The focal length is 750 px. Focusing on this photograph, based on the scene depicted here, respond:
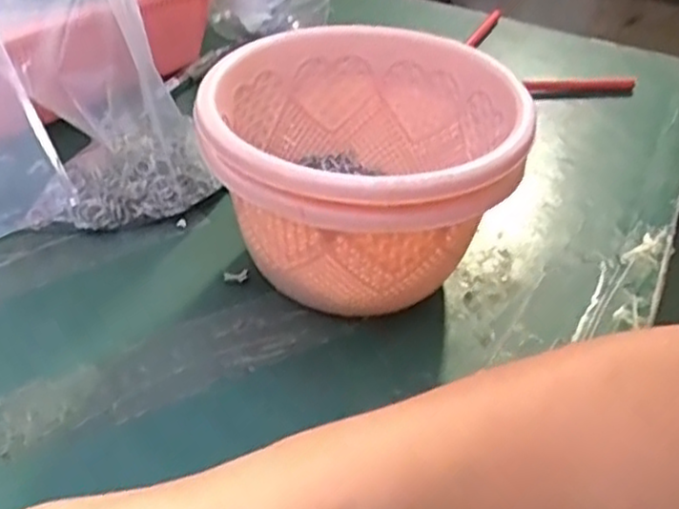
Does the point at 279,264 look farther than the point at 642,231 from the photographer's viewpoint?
No

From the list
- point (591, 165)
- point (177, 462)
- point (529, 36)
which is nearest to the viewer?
point (177, 462)

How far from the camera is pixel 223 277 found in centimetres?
38.3

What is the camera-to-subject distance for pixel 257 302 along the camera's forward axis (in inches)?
14.68

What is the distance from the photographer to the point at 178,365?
0.341 metres

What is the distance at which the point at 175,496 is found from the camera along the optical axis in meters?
0.190

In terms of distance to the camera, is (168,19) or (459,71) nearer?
(459,71)

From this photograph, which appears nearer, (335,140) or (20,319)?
(20,319)

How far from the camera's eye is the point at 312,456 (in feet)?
0.706

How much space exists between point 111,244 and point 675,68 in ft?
1.451

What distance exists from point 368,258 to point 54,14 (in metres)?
0.206

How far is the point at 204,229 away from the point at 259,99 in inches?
3.16

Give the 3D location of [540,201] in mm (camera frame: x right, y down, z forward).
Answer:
(117, -31, 439)

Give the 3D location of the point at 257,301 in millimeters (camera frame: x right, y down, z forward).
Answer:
(-41, 24, 373)

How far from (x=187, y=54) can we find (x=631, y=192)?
1.001ft

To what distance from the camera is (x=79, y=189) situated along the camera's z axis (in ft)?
1.341

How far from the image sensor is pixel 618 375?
0.256m

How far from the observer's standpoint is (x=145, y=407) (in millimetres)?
322

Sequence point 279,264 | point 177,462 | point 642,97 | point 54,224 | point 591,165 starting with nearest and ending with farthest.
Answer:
point 177,462 → point 279,264 → point 54,224 → point 591,165 → point 642,97

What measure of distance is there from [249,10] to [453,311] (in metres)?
0.333

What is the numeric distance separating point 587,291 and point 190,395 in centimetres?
21.1

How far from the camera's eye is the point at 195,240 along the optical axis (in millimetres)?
405

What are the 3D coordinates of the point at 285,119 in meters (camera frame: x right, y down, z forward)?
(-0.029, -0.072, 0.397)
